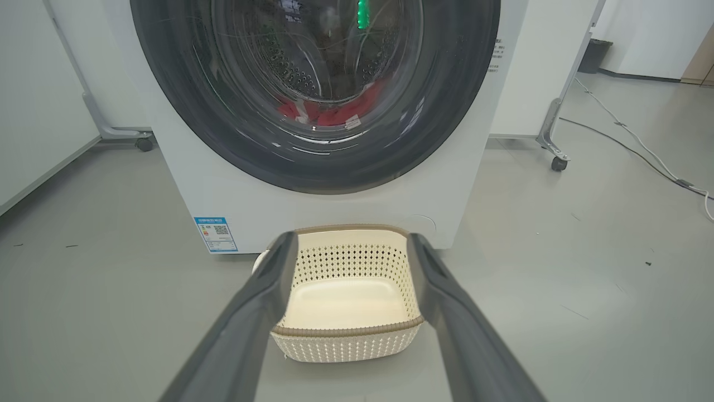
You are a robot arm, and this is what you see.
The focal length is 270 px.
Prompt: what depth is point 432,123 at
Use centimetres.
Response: 42.7 cm

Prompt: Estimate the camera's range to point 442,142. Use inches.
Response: 17.7 in

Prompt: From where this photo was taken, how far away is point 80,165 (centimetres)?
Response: 100.7 cm

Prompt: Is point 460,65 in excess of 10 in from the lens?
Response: yes

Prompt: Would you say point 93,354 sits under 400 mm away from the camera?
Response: no

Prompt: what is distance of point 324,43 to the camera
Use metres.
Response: 0.440 m

